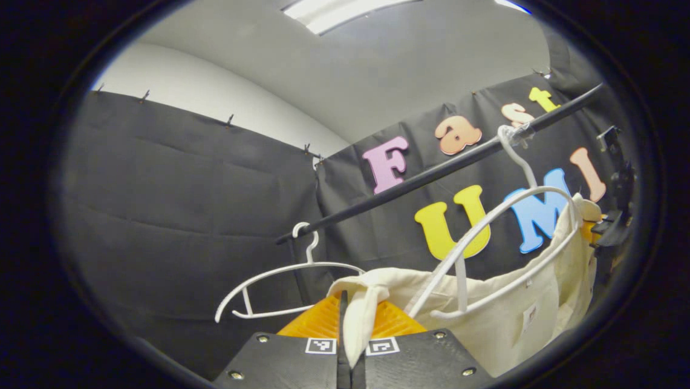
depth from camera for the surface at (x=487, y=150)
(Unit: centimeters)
~18.9 cm

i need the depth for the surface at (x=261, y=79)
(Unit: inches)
~79.2 in

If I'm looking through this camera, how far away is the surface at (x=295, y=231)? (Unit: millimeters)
~366 mm

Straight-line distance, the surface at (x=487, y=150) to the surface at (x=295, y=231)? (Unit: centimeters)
~35.8 cm

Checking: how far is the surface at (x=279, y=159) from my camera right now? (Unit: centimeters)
~115.4 cm

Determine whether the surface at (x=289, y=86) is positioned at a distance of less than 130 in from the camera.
yes

